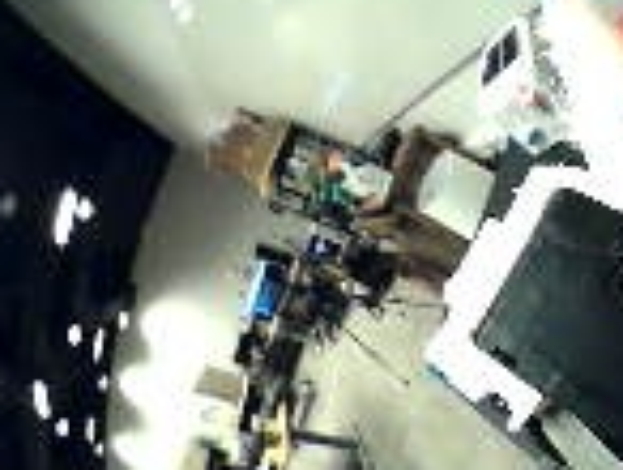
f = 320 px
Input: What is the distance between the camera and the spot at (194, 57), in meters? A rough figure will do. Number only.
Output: 1.88
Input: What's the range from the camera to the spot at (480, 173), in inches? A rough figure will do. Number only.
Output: 46
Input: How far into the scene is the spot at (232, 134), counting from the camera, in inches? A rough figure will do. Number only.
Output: 93
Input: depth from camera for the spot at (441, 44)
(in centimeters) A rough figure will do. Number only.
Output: 92
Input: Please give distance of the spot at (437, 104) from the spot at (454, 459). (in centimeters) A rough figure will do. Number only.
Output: 177
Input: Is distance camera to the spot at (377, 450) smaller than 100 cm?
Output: no
